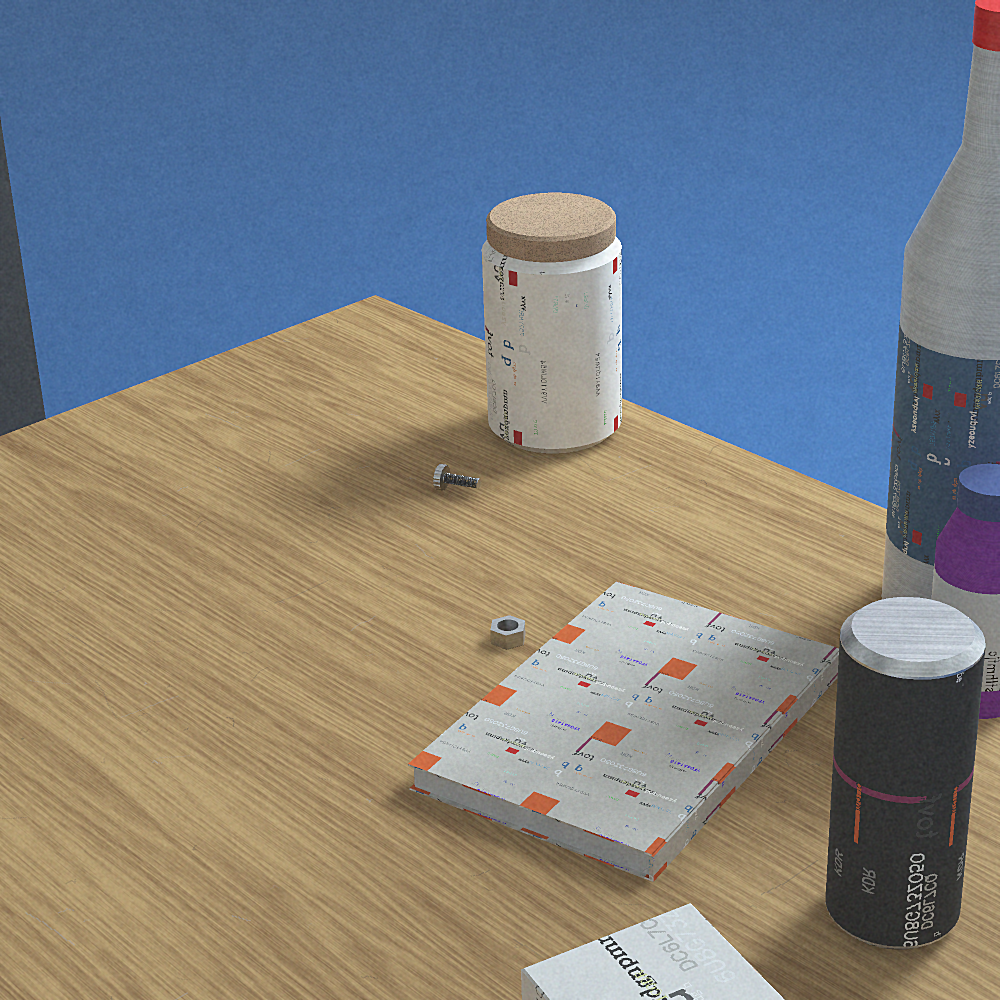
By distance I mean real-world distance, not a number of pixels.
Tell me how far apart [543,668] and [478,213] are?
2589mm

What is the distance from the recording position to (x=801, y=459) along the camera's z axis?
8.833 ft

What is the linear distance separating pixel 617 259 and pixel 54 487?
0.34 m

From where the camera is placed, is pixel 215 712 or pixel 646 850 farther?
pixel 215 712

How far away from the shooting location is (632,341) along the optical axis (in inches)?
119.30

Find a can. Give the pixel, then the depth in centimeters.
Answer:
[903, 770], 77.3 centimeters

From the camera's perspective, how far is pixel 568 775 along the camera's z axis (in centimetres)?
90.2

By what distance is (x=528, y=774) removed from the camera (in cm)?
90.3

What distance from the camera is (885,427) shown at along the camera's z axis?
2.77m

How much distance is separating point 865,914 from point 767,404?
81.03 inches

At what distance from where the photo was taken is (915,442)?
976 millimetres

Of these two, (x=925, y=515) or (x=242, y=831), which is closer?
(x=242, y=831)

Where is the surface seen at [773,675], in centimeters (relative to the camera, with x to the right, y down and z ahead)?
(12.6, 8.1, 96.5)

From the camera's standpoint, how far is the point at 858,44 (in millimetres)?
4281

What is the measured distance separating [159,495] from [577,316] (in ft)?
0.83

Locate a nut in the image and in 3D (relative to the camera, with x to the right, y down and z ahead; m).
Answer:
[508, 632], at (0.004, 0.064, 1.015)

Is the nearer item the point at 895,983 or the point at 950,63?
the point at 895,983

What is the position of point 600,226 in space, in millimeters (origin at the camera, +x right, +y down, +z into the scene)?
(55, -150, 1144)

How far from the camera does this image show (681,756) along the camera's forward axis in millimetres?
911
